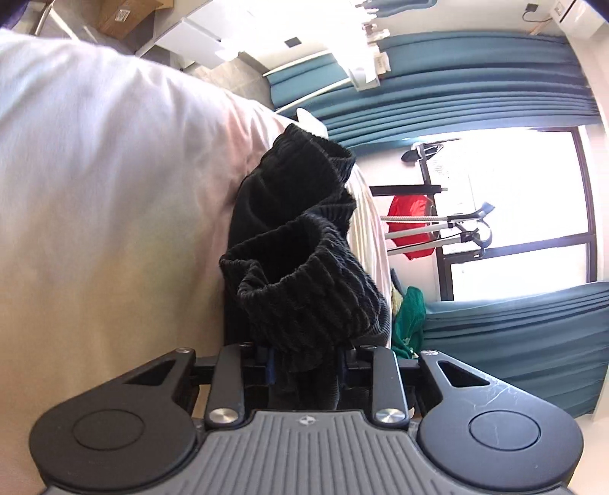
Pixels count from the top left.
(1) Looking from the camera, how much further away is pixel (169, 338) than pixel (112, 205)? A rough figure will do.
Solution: 0.02 m
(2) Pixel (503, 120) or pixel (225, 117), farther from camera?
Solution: pixel (503, 120)
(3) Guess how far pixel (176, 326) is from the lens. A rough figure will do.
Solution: 0.15 m
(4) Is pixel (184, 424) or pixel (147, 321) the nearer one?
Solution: pixel (184, 424)
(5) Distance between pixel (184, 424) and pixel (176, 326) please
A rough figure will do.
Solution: 0.11 m
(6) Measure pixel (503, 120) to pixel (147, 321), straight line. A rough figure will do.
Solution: 2.03 m
